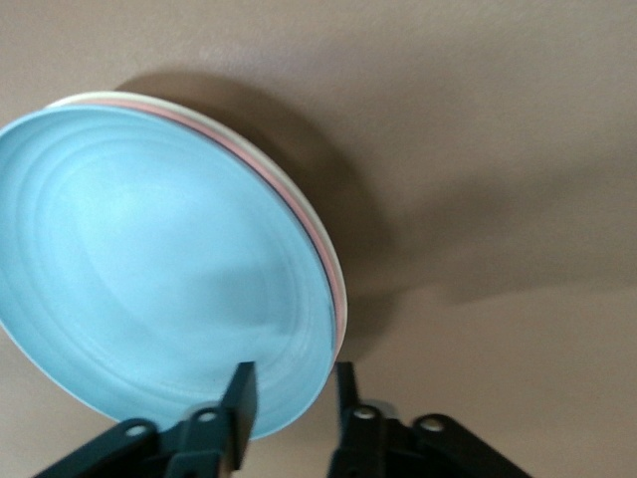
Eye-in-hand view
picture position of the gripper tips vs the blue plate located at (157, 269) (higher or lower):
Lower
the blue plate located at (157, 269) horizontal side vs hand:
Left
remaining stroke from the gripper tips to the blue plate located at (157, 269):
5 centimetres
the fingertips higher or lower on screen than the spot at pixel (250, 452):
Higher
